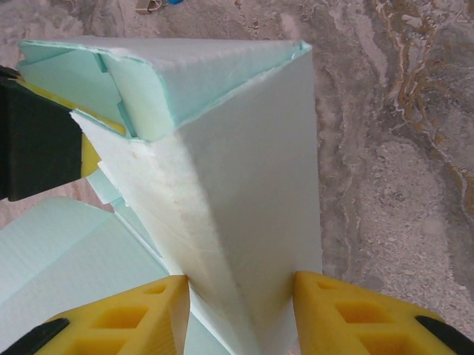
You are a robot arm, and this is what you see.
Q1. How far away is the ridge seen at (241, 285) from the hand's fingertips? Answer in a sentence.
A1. Measured from the fingertips, the ridge seen at (241, 285) is 0.016 metres away.

